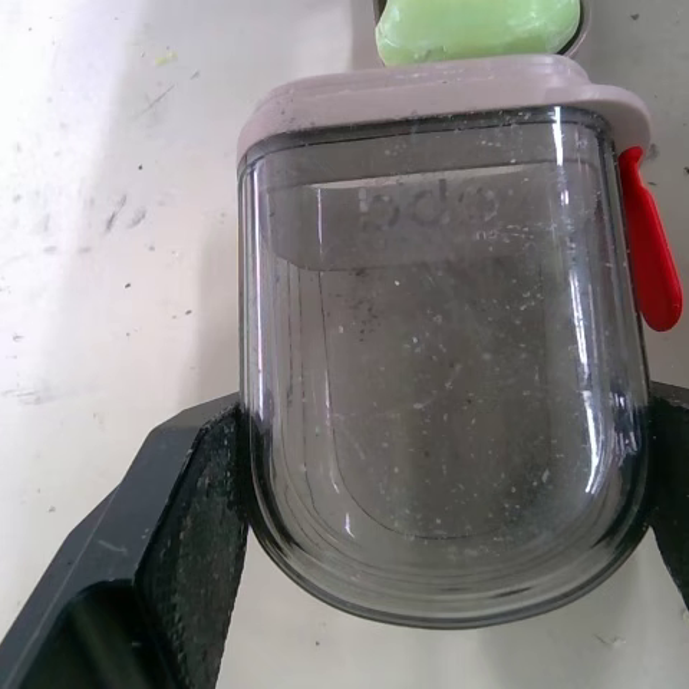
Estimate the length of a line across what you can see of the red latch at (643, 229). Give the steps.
True size: about 3.2 cm
Endpoints: (624, 153), (668, 331)
Apparent size = sqrt((668 - 624)^2 + (331 - 153)^2) = 183 px
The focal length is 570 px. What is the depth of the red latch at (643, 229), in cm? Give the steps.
Depth = focal length * true size / apparent size = 570 * 3.2 / 183 = 10.0 cm
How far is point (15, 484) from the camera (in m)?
0.140
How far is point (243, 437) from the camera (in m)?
0.093
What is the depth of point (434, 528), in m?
0.083
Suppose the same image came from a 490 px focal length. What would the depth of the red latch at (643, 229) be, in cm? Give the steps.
Depth = focal length * true size / apparent size = 490 * 3.2 / 183 = 8.6 cm
